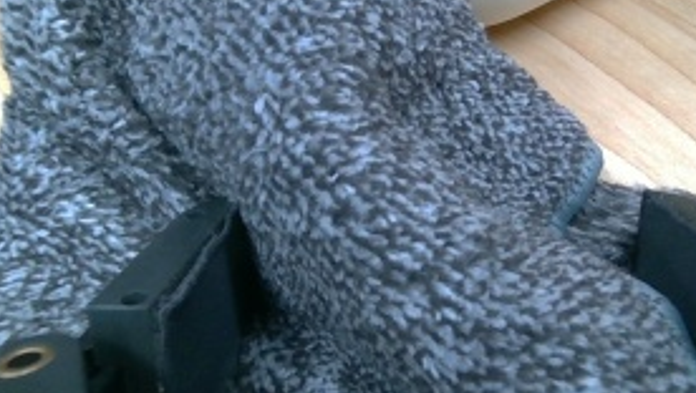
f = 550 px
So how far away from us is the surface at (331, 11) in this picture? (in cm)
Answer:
That's 7.8cm.
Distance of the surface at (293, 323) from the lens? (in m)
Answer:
The depth is 0.081m.
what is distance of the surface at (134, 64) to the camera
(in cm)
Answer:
I'd say 9.0cm.
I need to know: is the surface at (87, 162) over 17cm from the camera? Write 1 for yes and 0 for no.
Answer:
0
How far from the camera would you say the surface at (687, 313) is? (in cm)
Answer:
The surface at (687, 313) sits about 7.1cm away.
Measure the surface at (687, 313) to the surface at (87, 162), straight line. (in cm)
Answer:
Looks like 9.3cm.
